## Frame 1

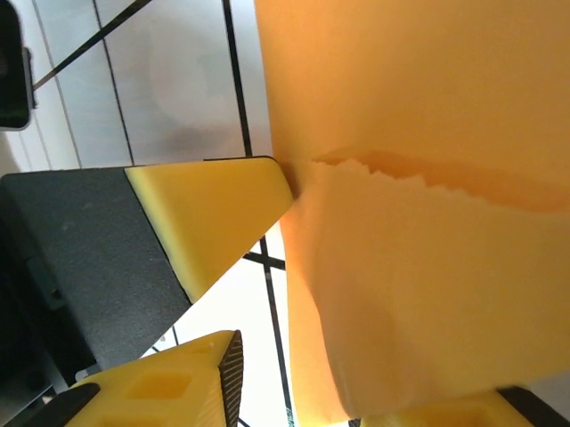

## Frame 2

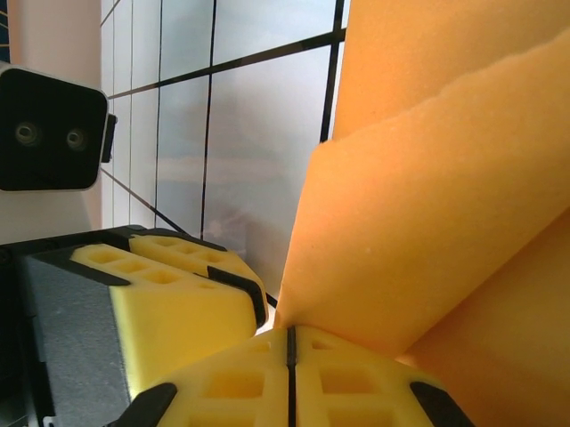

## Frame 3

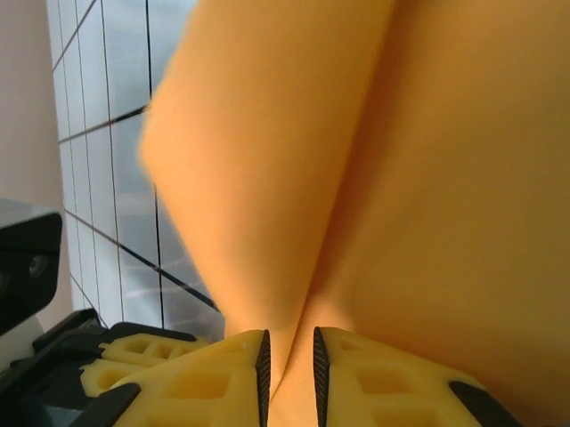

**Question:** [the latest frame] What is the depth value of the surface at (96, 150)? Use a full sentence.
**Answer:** From where the picture was taken, the surface at (96, 150) is about 33.0 centimetres away.

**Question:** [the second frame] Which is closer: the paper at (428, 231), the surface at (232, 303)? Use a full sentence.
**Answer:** Comparing how far the paper at (428, 231) and the surface at (232, 303) are from the camera, the nearer is the paper at (428, 231).

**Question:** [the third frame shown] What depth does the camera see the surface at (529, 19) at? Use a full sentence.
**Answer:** The distance between the lens and the surface at (529, 19) is 6.0 centimetres.

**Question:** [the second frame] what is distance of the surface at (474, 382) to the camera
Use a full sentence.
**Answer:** Seen from the camera, the surface at (474, 382) lies at a depth of 7.9 centimetres.

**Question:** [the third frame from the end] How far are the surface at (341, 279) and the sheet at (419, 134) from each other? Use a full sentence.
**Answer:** Measured point to point, the surface at (341, 279) and the sheet at (419, 134) are 4.6 centimetres apart.

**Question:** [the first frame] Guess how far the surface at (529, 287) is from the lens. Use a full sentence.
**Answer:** The camera sees the surface at (529, 287) at a depth of 6.7 centimetres.

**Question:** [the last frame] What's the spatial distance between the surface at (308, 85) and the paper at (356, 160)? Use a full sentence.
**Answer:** Measured in 3D, the distance from the surface at (308, 85) to the paper at (356, 160) is 2.3 centimetres.

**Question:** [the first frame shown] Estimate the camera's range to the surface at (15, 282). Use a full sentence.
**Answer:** The picture puts the surface at (15, 282) at a depth of 9.5 centimetres.

